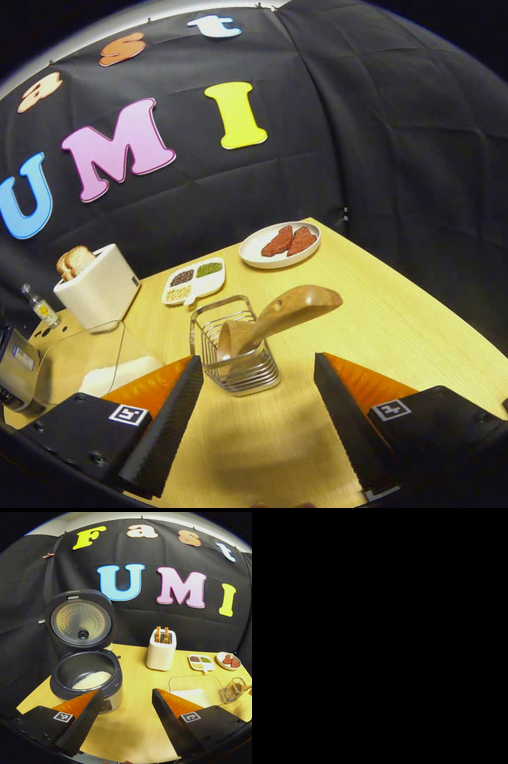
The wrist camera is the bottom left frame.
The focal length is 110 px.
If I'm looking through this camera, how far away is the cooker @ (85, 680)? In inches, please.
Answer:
15.1 in
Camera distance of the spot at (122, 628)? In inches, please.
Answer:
31.7 in
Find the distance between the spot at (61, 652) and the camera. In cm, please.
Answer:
89.9 cm
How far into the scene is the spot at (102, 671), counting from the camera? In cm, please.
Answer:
43.0 cm
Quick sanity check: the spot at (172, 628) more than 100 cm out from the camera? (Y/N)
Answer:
N
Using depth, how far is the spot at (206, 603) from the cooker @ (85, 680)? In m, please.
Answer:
0.891 m
